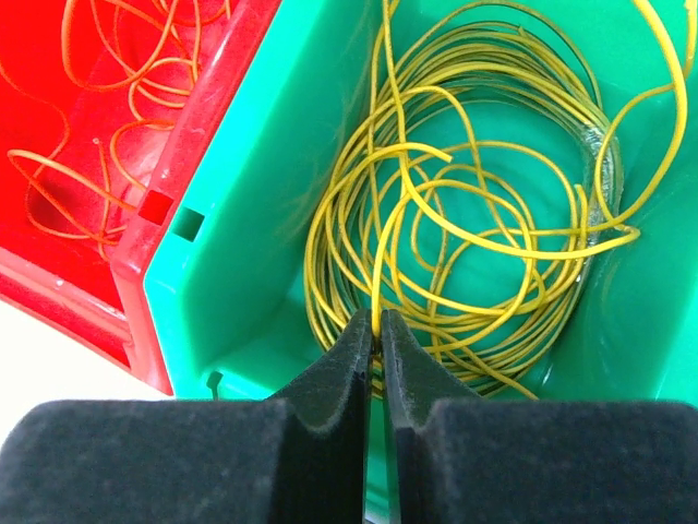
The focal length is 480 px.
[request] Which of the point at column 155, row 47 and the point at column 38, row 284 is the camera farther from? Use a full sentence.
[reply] Between the point at column 38, row 284 and the point at column 155, row 47, the one that lies farther from the camera is the point at column 155, row 47.
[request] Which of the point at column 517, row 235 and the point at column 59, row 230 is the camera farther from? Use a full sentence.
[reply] Between the point at column 59, row 230 and the point at column 517, row 235, the one that lies farther from the camera is the point at column 59, row 230.
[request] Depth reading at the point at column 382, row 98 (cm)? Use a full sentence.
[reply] The distance from the camera to the point at column 382, row 98 comes out to 17.1 centimeters.
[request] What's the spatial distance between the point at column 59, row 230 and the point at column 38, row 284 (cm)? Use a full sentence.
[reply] The distance of the point at column 59, row 230 from the point at column 38, row 284 is about 5.8 centimeters.
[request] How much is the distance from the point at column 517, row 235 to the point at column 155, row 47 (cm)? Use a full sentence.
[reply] The point at column 155, row 47 lies at a distance from the point at column 517, row 235 of about 16.9 centimeters.
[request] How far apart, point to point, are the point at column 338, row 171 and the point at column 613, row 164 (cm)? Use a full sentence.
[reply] The point at column 338, row 171 and the point at column 613, row 164 sit about 9.6 centimeters from each other.
